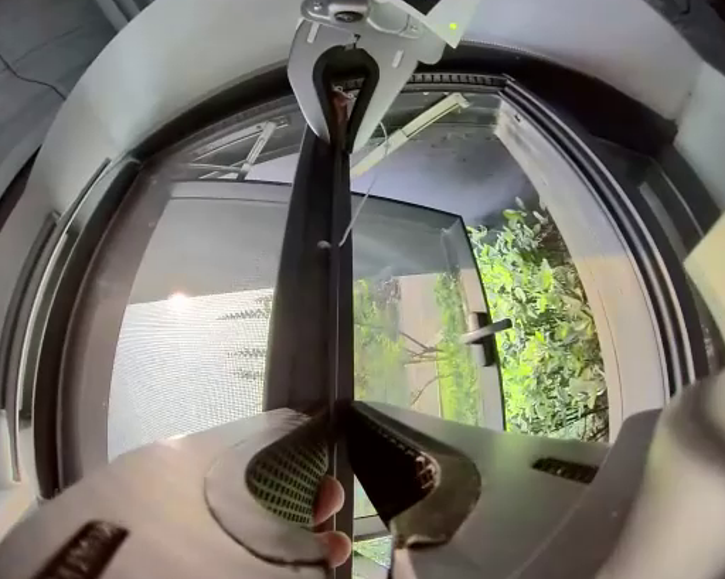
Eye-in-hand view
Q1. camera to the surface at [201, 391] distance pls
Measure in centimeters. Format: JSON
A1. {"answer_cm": 27.4}

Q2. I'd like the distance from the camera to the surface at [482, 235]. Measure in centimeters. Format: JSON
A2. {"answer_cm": 67.6}

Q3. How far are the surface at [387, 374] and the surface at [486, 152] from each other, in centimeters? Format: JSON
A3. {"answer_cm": 56.4}

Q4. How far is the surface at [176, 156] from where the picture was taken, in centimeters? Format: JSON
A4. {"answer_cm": 31.0}

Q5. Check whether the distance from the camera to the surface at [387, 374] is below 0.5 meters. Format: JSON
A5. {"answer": true}

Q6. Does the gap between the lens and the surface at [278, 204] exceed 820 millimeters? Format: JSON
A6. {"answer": false}

